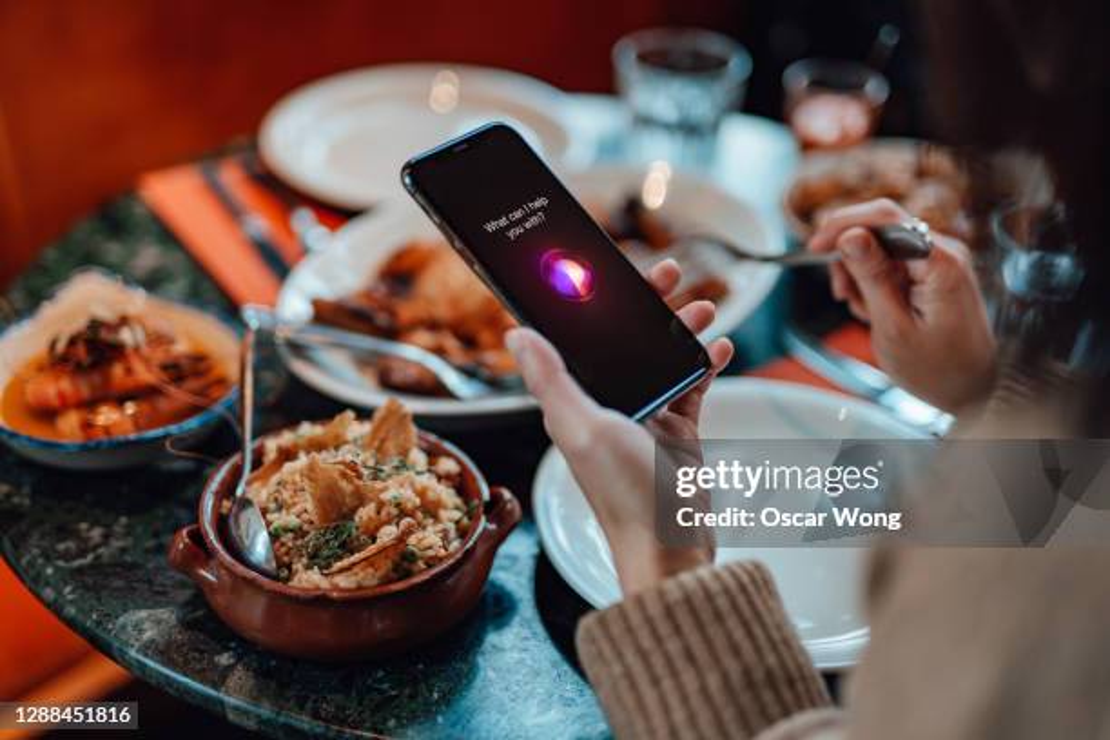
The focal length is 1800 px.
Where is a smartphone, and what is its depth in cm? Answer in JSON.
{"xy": [557, 269], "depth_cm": 78.2}
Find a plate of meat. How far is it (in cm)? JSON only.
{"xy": [472, 320], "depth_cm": 100.6}
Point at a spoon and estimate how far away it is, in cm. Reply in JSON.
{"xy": [374, 349], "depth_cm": 95.6}
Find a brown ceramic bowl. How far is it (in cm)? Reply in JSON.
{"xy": [343, 606], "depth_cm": 74.3}
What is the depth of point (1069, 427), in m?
0.656
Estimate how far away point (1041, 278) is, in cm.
90.4
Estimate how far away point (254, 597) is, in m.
0.752
